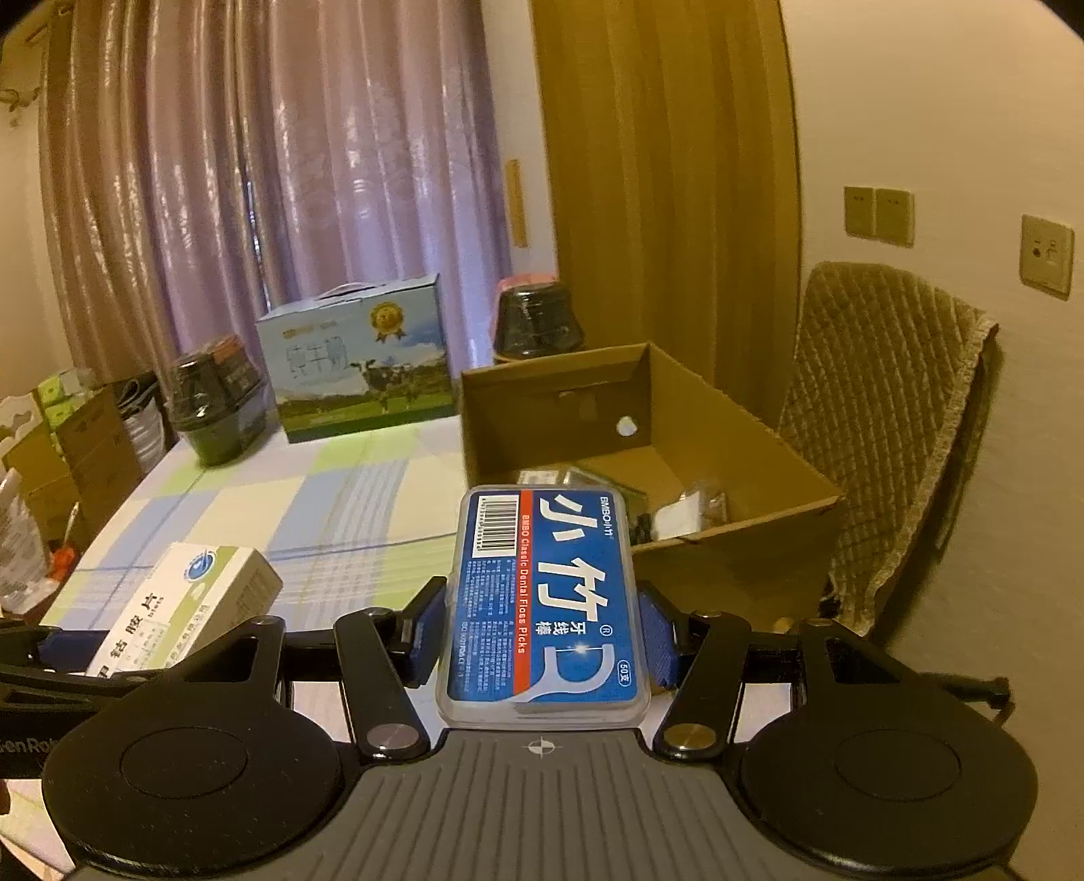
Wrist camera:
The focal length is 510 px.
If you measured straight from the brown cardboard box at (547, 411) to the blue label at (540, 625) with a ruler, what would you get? about 441 mm
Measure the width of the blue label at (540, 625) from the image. about 43 mm
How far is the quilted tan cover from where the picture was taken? about 609 mm
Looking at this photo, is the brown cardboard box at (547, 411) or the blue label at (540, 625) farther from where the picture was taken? the brown cardboard box
